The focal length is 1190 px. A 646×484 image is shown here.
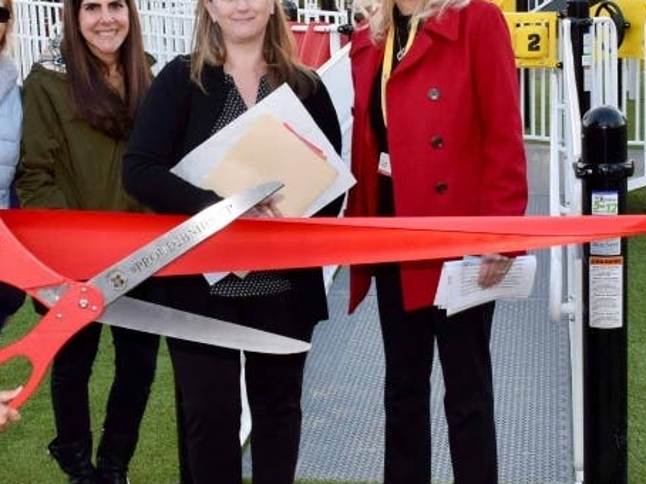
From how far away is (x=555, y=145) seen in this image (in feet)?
20.7

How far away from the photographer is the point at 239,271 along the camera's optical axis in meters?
3.34

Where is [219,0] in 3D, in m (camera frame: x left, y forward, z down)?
(0.32, 3.65, -0.74)

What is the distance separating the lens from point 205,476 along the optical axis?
4028 millimetres

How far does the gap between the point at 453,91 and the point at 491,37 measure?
205 mm

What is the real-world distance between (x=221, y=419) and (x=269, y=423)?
0.16 meters

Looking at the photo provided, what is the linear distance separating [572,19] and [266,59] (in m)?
3.17

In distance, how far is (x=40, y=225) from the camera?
10.6 ft

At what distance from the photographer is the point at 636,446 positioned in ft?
16.5

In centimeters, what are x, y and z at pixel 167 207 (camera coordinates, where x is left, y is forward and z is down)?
(47, 358, -11)

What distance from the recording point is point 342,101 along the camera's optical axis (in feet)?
17.6

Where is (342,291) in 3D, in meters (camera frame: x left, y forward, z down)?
(-0.12, 7.71, 0.32)

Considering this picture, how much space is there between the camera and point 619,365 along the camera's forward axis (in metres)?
4.20

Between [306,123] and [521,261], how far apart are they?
0.76m

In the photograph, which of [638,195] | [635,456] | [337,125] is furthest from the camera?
[638,195]

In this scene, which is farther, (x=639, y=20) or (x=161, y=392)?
(x=639, y=20)

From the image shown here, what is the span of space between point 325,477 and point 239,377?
39.3 inches

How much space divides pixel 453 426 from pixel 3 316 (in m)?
1.57

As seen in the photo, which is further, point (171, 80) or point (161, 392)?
point (161, 392)

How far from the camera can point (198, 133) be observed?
12.2 ft

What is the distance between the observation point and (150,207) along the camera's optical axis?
3.66 meters

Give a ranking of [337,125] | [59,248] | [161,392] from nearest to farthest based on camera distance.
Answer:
[59,248] < [337,125] < [161,392]
